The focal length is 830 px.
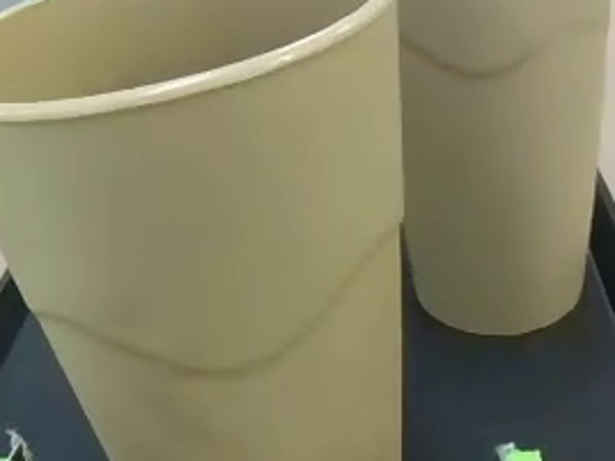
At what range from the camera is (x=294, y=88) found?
0.12 m

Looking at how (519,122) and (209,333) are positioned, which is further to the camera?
(519,122)

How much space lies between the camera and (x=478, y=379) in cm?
27.5

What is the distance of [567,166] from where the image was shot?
10.10 inches

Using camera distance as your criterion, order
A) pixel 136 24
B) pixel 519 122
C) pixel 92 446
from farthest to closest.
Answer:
pixel 92 446 > pixel 519 122 > pixel 136 24

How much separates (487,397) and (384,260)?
0.13 metres

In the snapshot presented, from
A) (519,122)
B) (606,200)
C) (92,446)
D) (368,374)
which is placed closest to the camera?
(368,374)

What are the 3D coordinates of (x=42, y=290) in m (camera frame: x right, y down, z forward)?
(-0.046, 0.010, 0.139)

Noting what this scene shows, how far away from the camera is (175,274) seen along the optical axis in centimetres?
12.7

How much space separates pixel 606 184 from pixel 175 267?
270mm

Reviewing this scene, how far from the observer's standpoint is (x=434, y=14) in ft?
0.74

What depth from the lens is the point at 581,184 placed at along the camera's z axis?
0.875 ft

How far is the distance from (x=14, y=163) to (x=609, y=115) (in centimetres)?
37.9

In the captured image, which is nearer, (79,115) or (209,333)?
(79,115)

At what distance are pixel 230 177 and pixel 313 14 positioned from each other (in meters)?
0.07

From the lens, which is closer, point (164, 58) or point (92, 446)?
point (164, 58)

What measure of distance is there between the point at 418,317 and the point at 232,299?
184mm

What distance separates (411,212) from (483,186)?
0.04 meters

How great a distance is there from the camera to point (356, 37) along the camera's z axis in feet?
0.40

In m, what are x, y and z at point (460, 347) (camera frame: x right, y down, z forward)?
(0.054, 0.041, 0.289)

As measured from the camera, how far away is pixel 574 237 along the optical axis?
0.28m

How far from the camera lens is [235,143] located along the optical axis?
0.12 metres

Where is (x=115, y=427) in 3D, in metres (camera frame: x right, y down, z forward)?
(-0.038, 0.039, 0.160)
